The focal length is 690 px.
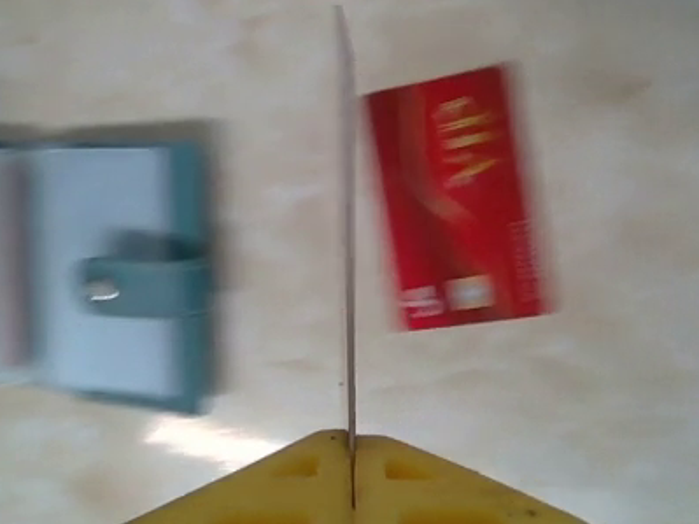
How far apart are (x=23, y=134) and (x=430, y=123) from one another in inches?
6.84

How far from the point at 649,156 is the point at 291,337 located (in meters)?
0.141

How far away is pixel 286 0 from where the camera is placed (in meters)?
0.247

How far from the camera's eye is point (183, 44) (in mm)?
261

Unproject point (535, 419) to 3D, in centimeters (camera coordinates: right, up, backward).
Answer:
(6.4, -5.4, -24.1)

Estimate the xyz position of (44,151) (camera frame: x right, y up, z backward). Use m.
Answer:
(-0.124, 0.045, -0.277)

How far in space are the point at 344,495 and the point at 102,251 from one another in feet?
0.713

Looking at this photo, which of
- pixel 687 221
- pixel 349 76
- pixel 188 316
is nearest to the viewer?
pixel 687 221

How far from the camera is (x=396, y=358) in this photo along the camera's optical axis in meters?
0.253

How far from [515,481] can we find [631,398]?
1.94 inches

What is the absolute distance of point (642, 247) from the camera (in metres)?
0.223

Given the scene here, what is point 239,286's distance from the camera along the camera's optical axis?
26.7cm

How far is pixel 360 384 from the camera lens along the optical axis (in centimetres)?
25.8

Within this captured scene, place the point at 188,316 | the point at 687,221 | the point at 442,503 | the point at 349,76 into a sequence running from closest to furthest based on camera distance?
the point at 442,503
the point at 687,221
the point at 349,76
the point at 188,316

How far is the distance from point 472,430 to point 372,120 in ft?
0.378

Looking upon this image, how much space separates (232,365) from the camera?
0.895 ft

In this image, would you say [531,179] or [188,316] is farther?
[188,316]

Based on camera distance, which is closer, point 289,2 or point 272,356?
point 289,2

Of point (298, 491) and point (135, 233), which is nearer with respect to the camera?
point (298, 491)

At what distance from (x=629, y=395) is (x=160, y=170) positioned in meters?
0.185

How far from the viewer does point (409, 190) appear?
0.797 feet

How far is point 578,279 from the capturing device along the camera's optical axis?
0.230 metres

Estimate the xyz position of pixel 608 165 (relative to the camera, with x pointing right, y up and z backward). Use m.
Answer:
(0.085, 0.032, -0.223)
